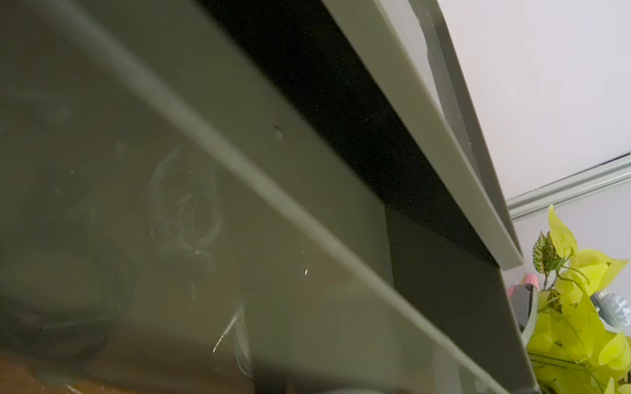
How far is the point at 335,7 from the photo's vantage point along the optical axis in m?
0.08

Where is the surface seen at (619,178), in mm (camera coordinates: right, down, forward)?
(482, -26, 608)

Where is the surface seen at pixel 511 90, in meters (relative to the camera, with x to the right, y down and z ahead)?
(0.241, -0.120, 0.482)

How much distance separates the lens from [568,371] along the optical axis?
436 millimetres

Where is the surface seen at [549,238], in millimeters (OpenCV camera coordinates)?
(298, 51, 501)

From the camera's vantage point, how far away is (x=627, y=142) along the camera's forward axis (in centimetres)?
57.6

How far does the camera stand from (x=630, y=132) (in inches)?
21.97

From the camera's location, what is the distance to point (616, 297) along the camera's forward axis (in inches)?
17.64

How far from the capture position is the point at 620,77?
471mm

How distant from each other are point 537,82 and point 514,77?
3.5cm

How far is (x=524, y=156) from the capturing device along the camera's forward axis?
59.1 cm

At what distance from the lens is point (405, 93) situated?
0.10 metres

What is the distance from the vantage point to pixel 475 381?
9.3 centimetres
